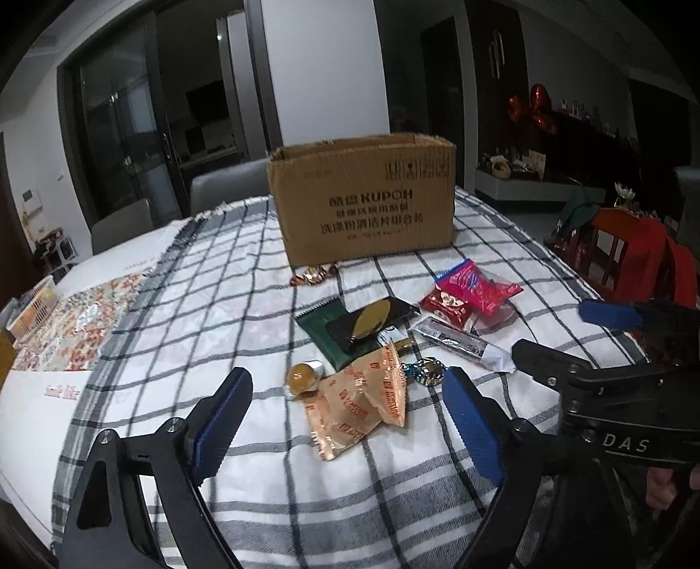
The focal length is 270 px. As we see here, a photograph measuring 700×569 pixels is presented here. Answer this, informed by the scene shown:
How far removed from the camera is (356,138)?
0.383 meters

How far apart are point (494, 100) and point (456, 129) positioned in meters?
0.655

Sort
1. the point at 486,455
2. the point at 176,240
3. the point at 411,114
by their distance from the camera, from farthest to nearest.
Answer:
the point at 411,114 → the point at 176,240 → the point at 486,455

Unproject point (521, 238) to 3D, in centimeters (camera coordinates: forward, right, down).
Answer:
(37.1, 29.1, -9.8)

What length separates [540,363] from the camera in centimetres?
10.5

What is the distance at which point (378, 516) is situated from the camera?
12.9cm

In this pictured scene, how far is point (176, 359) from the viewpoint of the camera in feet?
0.841

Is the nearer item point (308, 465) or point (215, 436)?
point (215, 436)

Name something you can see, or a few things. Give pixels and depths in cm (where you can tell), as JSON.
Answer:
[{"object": "round yellow sweet", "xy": [301, 377], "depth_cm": 21.1}, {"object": "checked tablecloth", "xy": [219, 285], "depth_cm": 36.3}, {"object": "dark green pouch", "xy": [333, 333], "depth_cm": 24.2}, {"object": "white basket", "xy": [35, 307]}, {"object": "blue-foil sweet", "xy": [427, 371], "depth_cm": 19.8}, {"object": "patterned cloth", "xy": [79, 324]}]

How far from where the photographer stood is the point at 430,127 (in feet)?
9.449

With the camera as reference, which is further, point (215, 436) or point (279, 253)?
point (279, 253)

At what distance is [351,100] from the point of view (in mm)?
1150

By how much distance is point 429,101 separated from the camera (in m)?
2.636

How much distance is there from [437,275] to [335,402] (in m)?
0.213

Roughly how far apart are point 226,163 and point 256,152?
6.342 feet

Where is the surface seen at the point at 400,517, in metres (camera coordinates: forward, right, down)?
(0.126, 0.034, 0.139)

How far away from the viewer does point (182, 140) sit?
2766 millimetres

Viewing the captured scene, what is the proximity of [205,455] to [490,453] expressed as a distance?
87mm
